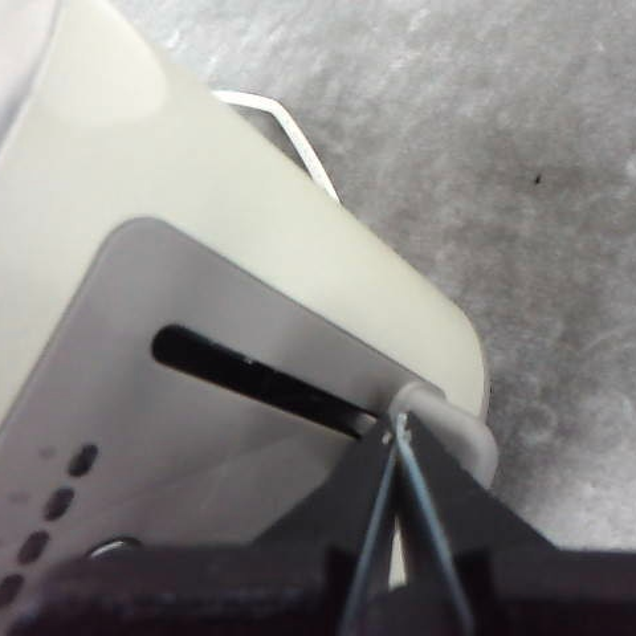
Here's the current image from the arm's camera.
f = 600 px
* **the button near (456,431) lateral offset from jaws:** right by 0.5 in
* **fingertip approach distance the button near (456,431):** 0.8 in
